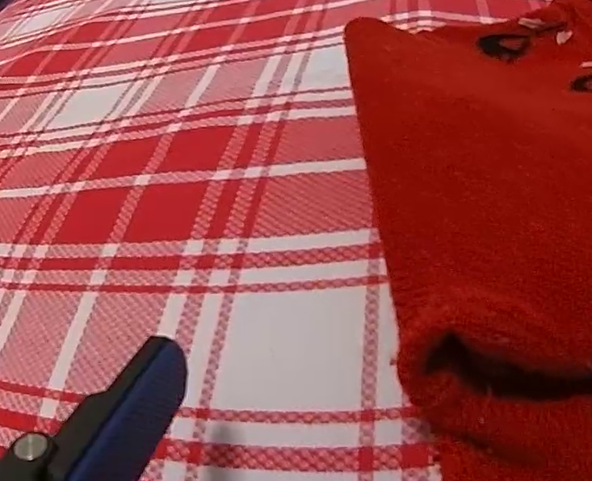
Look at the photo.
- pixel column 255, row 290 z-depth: 166 millimetres
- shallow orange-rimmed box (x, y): not found
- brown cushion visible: no
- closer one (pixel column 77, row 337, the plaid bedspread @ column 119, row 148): pixel column 77, row 337
